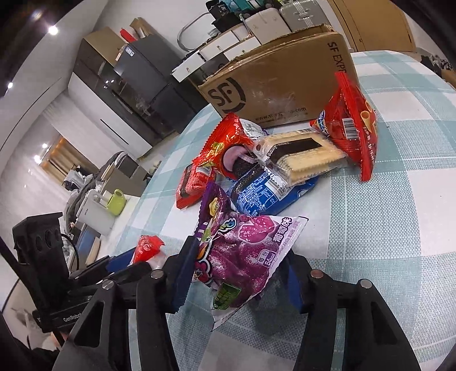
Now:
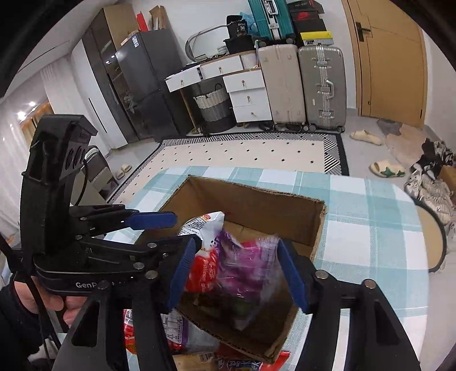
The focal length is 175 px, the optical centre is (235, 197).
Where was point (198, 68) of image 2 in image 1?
[198, 52]
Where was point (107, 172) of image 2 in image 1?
[141, 170]
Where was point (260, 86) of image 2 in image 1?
hidden
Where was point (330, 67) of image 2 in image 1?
[312, 15]
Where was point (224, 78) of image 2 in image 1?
[225, 53]
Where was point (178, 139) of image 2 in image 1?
hidden
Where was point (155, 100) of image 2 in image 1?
[167, 95]
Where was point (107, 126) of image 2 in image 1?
[127, 138]
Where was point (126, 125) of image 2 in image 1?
[146, 129]
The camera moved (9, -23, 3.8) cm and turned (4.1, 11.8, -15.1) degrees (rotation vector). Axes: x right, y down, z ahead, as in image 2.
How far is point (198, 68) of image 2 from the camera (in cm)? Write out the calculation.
Match in image 1: (198, 52)
Lens distortion: too large to triangulate
Depth ≈ 125.1 cm
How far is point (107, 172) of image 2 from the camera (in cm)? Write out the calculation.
Match in image 1: (141, 170)
Lens distortion: too large to triangulate
Depth ≈ 150.5 cm
